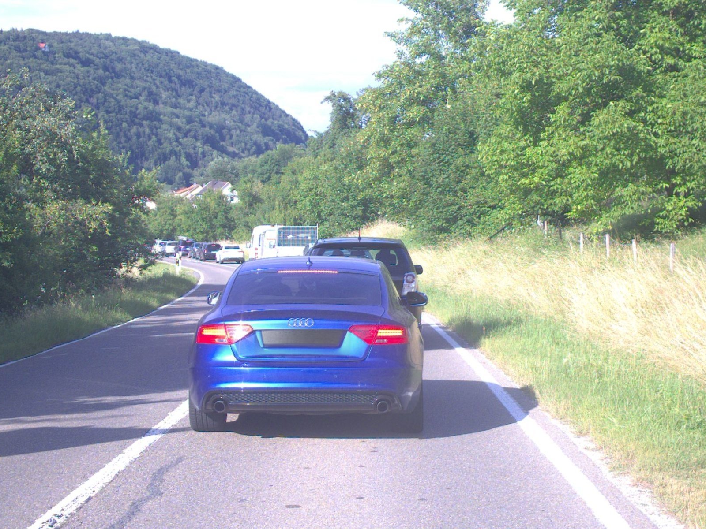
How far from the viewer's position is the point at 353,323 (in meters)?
10.9

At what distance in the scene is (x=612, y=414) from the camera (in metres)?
12.1

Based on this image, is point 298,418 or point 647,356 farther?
point 647,356

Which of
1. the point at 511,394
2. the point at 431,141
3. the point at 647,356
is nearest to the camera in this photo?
the point at 511,394

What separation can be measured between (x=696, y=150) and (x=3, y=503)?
31.0 m

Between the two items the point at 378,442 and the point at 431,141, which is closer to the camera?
the point at 378,442

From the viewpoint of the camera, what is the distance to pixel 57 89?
40394 mm

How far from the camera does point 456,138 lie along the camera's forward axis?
222ft

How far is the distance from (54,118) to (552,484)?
30894 millimetres

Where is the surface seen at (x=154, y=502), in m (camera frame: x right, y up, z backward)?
(-1.14, -1.36, -8.70)

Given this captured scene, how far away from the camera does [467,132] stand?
2584 inches

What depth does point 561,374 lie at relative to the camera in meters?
15.7

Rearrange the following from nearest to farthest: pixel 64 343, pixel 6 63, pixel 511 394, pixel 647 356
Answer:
1. pixel 511 394
2. pixel 647 356
3. pixel 64 343
4. pixel 6 63

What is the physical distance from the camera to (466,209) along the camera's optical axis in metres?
65.9

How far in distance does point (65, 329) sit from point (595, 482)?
14776 mm

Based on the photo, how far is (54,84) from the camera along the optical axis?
40.6 meters

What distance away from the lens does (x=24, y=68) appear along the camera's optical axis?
3991 centimetres

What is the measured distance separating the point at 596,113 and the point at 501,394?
2500 cm

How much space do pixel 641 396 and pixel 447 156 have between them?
52402 mm

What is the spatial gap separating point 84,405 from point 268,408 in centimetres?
347

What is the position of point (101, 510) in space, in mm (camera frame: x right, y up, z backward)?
(-1408, -1369, -8482)

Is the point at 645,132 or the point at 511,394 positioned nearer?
the point at 511,394

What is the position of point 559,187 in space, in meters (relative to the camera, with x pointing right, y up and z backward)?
(6.23, 2.33, -45.64)
